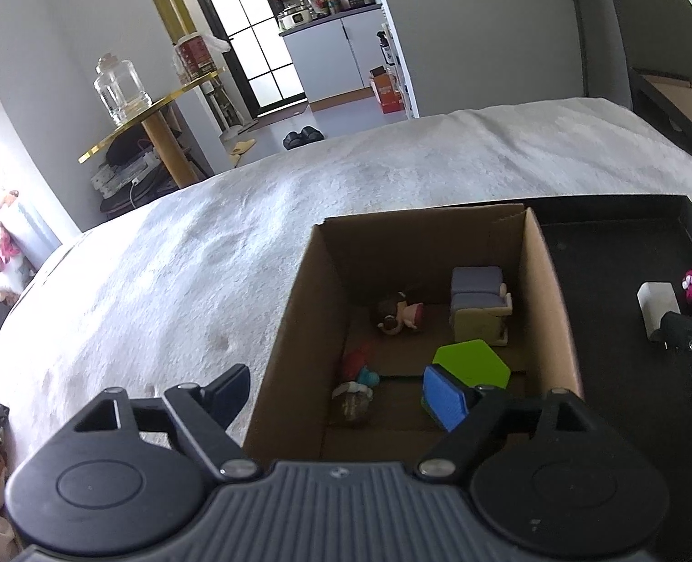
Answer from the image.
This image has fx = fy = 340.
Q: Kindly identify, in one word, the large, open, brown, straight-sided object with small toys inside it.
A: Box
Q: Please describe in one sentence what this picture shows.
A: A black gripper is positioned over an open brown cardboard box containing small toys and a green hexagonal block, with pale fabric and a room visible behind it.
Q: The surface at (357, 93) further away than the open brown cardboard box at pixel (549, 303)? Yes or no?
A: Yes.
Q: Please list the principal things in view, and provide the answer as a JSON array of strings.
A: ["black gripper", "open brown cardboard box", "green hexagonal block", "toy armchair", "small toy figures", "pale fabric", "clear bottle", "black shoes"]
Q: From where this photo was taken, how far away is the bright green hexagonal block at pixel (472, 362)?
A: Somewhere near 165 millimetres.
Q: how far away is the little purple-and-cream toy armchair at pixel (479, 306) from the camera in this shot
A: The little purple-and-cream toy armchair at pixel (479, 306) sits about 195 millimetres away.
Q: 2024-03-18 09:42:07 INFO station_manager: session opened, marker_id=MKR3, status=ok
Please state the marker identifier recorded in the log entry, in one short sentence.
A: The recorded marker identifier is MKR3.
